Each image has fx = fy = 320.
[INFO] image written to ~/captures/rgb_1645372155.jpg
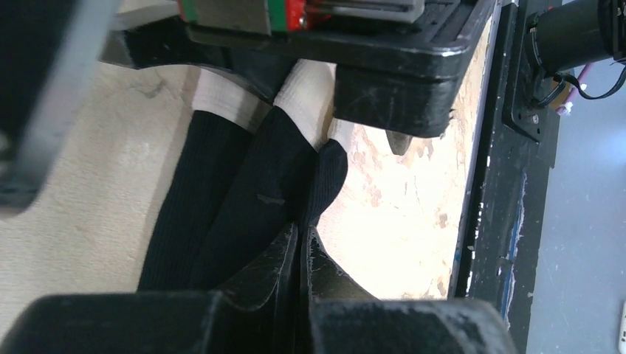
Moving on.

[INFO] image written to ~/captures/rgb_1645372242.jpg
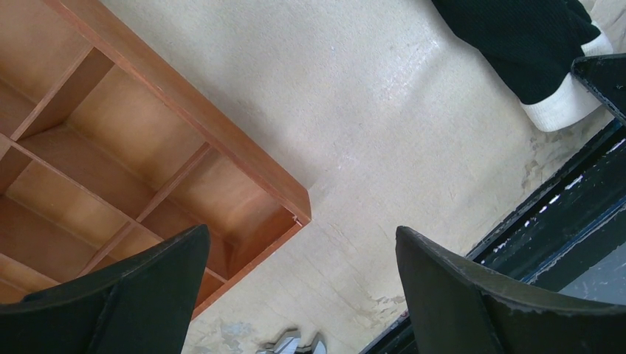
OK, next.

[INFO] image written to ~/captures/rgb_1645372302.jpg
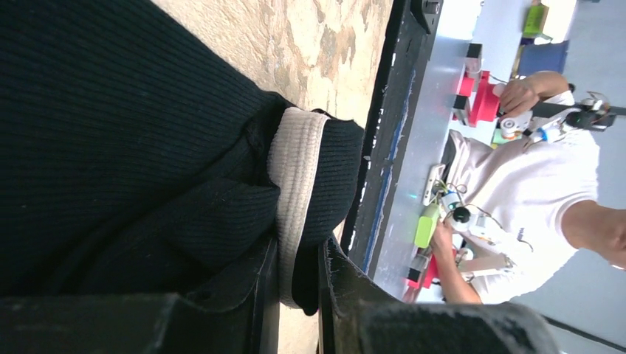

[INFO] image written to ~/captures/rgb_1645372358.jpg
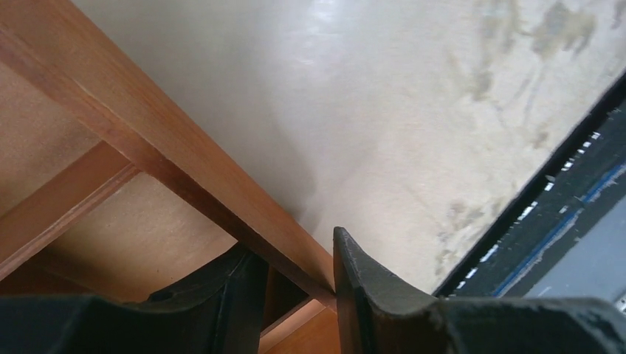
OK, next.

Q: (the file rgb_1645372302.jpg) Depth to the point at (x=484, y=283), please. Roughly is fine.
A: Approximately 38 in
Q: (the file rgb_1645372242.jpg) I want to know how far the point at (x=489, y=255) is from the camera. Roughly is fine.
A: Approximately 13 in
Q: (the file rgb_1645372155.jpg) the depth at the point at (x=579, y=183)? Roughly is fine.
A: Approximately 16 in
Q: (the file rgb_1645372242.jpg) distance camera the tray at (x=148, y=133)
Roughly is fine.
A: Approximately 10 in
